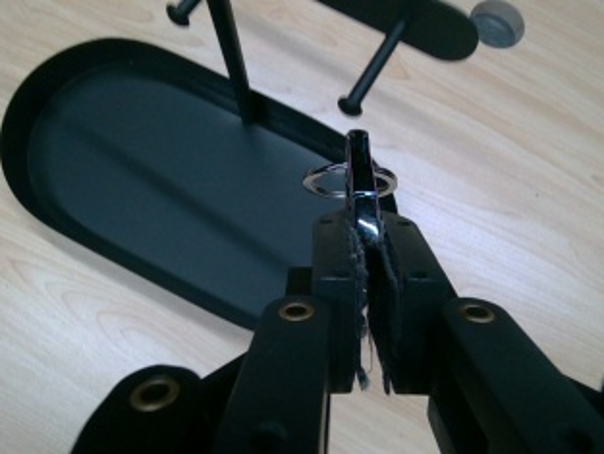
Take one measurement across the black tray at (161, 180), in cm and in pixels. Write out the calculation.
True size ≈ 16.2 cm
Edge pixels: (119, 263), (214, 73)
Apparent size = √((214 - 119)² + (263 - 73)²) = 212 px
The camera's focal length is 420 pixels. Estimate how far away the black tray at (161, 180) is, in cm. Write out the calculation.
Distance = focal length · true size / apparent size = 420 · 16.2 / 212 = 32.1 cm
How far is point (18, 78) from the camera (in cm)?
33.5
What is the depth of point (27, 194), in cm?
31.1
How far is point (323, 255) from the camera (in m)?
0.087
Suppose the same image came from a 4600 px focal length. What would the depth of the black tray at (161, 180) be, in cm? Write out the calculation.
Distance = focal length · true size / apparent size = 4600 · 16.2 / 212 = 351.5 cm
